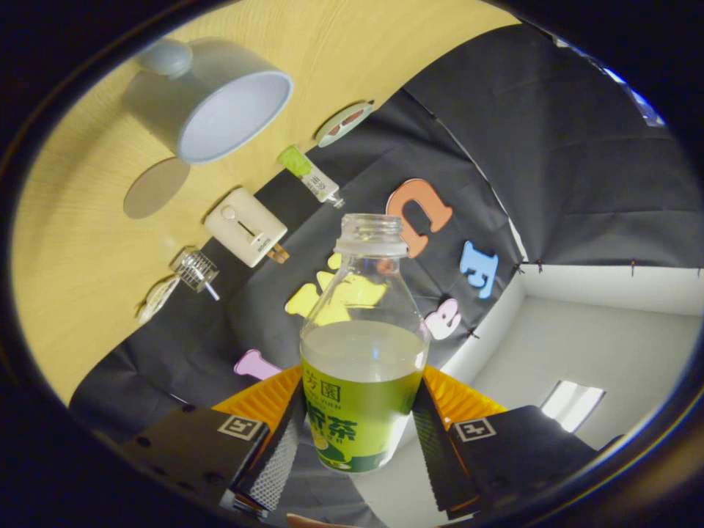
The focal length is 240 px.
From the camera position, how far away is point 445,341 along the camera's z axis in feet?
3.947

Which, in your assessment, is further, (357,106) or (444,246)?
(444,246)

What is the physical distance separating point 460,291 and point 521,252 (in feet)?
2.092

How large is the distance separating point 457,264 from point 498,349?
1.023m

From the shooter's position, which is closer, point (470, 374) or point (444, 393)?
point (444, 393)

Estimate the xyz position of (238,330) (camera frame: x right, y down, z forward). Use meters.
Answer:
(-0.425, 0.279, 0.775)

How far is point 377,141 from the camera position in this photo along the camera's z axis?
0.802 meters

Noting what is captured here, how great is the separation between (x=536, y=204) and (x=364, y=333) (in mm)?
1083

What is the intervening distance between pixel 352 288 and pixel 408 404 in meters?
0.077

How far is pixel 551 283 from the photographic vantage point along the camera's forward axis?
4.226 feet

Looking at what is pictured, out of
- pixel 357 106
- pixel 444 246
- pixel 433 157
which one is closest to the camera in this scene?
pixel 357 106

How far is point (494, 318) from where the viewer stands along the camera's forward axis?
1.389 metres

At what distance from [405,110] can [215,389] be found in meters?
1.606

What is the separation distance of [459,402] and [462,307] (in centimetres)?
125.5

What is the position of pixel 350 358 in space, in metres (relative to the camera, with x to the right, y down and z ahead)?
(-0.001, 0.043, 0.088)

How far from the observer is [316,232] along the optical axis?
2.688ft

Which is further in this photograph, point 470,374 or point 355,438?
point 470,374

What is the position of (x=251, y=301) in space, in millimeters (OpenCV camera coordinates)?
(-358, 152, 781)

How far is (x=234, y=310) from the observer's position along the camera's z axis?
0.759m

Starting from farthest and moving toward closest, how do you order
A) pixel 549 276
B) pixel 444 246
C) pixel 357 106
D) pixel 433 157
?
1. pixel 549 276
2. pixel 444 246
3. pixel 433 157
4. pixel 357 106

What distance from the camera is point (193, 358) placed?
0.705 m

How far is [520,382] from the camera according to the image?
1.107 m

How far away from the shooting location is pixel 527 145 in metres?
0.556
